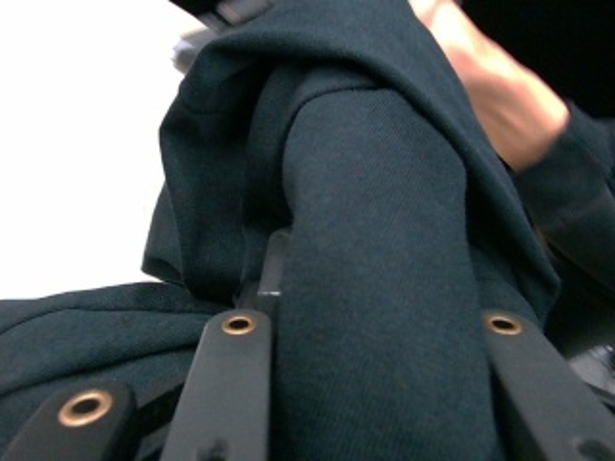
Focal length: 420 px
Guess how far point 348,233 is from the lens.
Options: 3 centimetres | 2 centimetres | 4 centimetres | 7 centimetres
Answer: 7 centimetres
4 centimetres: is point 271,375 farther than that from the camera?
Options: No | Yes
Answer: Yes
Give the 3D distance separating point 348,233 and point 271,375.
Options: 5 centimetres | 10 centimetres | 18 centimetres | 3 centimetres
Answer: 3 centimetres
